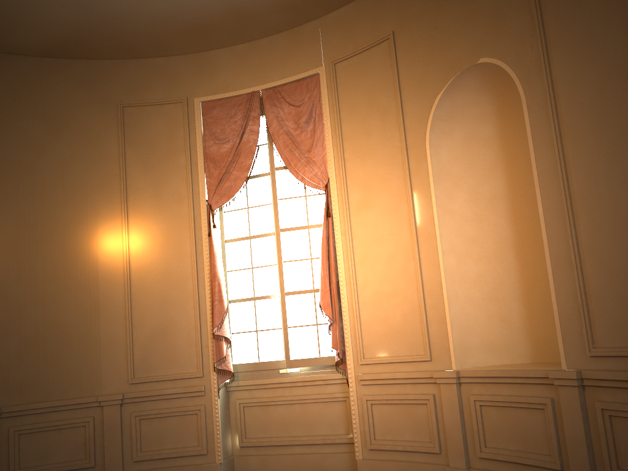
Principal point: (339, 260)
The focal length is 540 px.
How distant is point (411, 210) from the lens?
4477mm

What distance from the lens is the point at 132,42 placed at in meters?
5.34

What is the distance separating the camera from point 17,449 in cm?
481

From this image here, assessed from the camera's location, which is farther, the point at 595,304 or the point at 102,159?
the point at 102,159

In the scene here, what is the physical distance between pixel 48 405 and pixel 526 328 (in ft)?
13.8

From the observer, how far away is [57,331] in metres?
5.09

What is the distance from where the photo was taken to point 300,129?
520cm

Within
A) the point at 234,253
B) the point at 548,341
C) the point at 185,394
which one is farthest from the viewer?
the point at 234,253

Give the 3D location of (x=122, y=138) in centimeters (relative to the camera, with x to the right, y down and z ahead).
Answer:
(-218, -123, 548)

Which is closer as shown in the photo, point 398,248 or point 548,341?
point 548,341

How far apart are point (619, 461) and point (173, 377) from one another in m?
3.79

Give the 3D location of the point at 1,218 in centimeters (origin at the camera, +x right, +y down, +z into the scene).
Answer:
(-315, -40, 507)

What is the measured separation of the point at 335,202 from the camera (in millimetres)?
4975

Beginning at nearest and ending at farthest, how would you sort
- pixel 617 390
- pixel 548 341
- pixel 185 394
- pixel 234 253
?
pixel 617 390 → pixel 548 341 → pixel 185 394 → pixel 234 253

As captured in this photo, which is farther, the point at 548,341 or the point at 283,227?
the point at 283,227

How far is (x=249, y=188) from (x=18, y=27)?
2.51m

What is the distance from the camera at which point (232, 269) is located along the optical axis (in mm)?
5541

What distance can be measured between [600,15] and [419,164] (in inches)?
67.9

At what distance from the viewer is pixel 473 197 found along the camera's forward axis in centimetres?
444

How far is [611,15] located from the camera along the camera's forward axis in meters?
3.00

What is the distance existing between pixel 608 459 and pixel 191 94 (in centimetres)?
484

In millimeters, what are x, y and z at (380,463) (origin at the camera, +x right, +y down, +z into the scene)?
(345, 1686, 4524)

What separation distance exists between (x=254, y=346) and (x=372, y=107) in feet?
8.36
